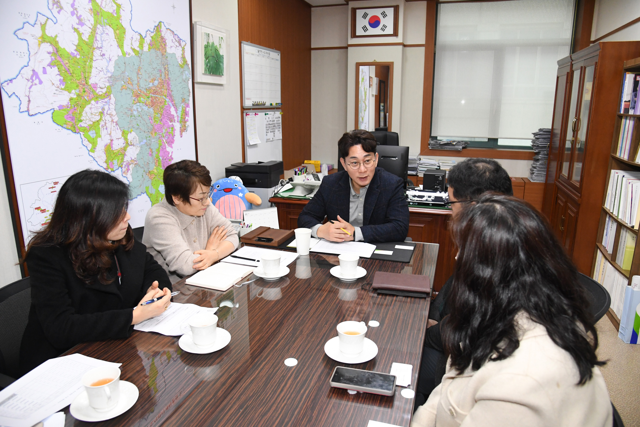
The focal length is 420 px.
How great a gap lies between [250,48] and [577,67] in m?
2.97

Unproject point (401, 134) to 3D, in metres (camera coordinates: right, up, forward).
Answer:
(1.11, 1.07, 5.66)

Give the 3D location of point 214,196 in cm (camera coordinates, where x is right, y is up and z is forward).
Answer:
(-80, 13, 315)

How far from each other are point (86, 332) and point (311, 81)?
5047 millimetres

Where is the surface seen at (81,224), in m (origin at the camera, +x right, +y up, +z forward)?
(-0.81, -0.04, 1.41)

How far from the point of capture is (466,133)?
552cm

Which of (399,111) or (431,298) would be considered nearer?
(431,298)

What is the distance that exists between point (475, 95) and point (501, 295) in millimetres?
5082

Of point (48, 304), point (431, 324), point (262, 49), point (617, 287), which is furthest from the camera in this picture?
point (262, 49)

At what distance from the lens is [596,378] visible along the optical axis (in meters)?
0.90

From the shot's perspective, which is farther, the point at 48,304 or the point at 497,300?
the point at 48,304

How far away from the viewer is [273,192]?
353 centimetres

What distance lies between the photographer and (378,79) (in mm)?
5289

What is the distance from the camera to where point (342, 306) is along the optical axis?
148cm

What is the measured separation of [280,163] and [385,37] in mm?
2573

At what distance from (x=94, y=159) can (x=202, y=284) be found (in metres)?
1.14

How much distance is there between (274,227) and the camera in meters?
2.69

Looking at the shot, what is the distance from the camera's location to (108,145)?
2350 millimetres

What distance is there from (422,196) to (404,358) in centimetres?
219

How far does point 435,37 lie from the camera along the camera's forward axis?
5.38m

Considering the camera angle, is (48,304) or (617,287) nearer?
(48,304)

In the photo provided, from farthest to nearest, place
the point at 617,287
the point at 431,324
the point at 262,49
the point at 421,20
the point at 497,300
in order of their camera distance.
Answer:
the point at 421,20
the point at 262,49
the point at 617,287
the point at 431,324
the point at 497,300

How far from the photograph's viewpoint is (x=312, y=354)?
119 centimetres
